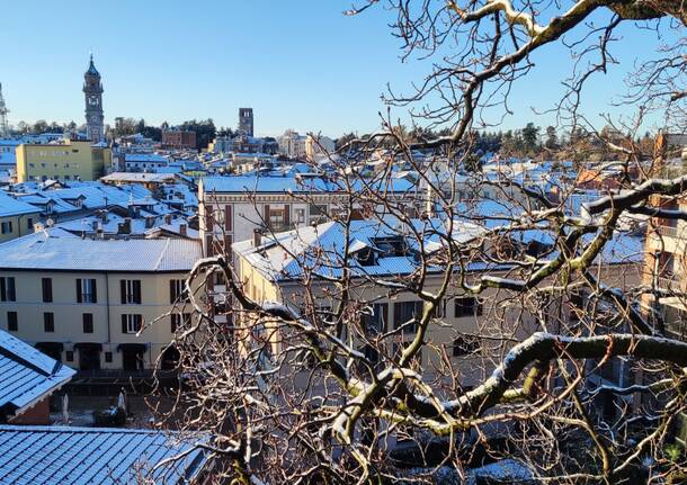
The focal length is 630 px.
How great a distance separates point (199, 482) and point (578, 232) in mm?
8087

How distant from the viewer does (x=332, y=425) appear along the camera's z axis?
4.68 m

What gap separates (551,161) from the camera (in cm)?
771

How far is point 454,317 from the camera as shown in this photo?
20484 mm

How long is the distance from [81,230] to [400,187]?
17918mm

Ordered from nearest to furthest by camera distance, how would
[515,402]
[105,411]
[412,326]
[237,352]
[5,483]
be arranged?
1. [515,402]
2. [237,352]
3. [5,483]
4. [412,326]
5. [105,411]

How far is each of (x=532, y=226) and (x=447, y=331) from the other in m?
14.7

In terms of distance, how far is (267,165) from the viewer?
2120 inches

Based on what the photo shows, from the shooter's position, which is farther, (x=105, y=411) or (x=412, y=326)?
(x=105, y=411)

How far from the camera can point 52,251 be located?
90.0 ft

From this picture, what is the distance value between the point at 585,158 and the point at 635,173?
1.18 m

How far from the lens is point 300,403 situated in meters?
5.50

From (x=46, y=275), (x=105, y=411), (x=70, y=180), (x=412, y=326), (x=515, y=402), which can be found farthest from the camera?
(x=70, y=180)

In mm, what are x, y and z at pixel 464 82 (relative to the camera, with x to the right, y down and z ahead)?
(1078, -1423, 5625)

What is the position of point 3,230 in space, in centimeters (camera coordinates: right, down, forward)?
(-1914, -70, 3562)

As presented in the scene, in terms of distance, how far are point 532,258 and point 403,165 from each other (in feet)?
4.83

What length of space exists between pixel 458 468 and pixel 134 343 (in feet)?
80.0

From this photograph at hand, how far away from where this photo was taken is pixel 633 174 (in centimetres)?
902

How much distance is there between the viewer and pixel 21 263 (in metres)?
26.5

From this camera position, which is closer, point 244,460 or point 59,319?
point 244,460

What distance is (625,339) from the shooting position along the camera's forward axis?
14.0 feet

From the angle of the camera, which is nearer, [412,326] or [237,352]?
[237,352]

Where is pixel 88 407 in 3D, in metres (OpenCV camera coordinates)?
(-9.72, 6.31, 24.08)
